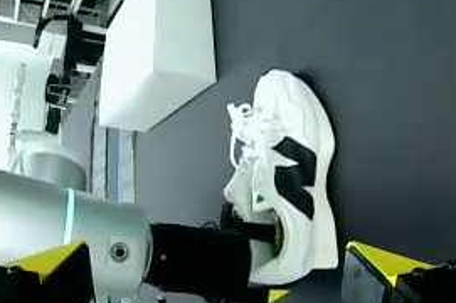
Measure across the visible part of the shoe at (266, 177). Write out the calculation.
Physical size ~ 12.0 cm
Edges: (230, 179), (325, 176)
Size in pixels = sqrt((325 - 230)**2 + (179 - 176)**2) = 95 px
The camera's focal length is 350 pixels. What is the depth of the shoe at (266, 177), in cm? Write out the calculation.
Depth = focal length * physical size / size in pixels = 350 * 12.0 / 95 = 44.2 cm
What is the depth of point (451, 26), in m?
0.31
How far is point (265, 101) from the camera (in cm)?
49.4
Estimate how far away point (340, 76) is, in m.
0.45
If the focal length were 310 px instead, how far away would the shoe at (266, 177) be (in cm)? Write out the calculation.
Depth = focal length * physical size / size in pixels = 310 * 12.0 / 95 = 39.2 cm
